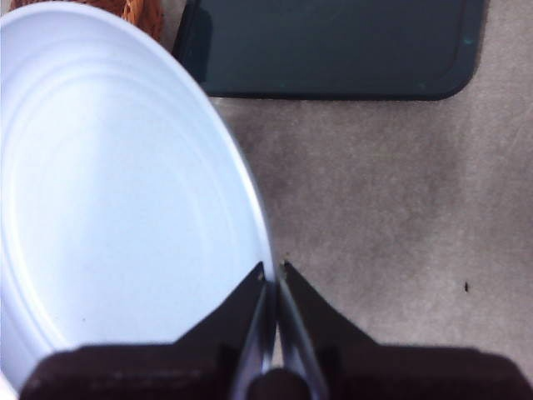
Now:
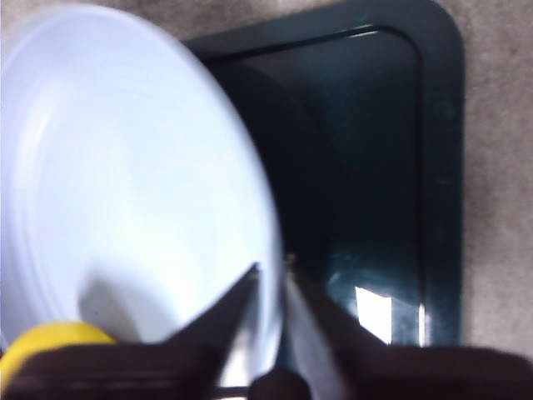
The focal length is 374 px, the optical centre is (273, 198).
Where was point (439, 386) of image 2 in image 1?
on the gripper
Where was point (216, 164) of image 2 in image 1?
out of view
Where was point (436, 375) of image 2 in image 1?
on the gripper
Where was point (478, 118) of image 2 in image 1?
out of view
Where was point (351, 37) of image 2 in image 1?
out of view
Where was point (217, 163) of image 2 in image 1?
out of view
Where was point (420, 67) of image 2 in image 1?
out of view
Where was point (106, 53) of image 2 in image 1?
out of view
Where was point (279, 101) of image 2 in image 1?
out of view
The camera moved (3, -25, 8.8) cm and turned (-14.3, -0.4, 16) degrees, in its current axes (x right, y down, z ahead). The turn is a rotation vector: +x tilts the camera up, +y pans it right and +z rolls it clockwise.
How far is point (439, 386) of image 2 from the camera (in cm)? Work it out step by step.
Match in image 1: it moves with the camera, so can't triangulate
Depth: about 5.3 cm
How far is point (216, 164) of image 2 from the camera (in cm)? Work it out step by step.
Match in image 1: out of view, so can't triangulate
Depth: about 15.9 cm
